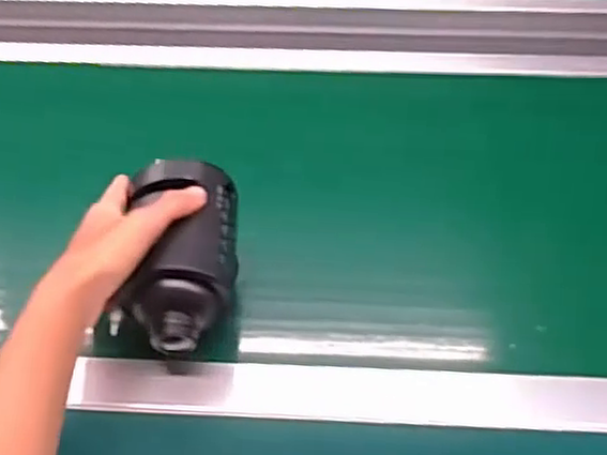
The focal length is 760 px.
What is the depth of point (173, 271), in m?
0.478
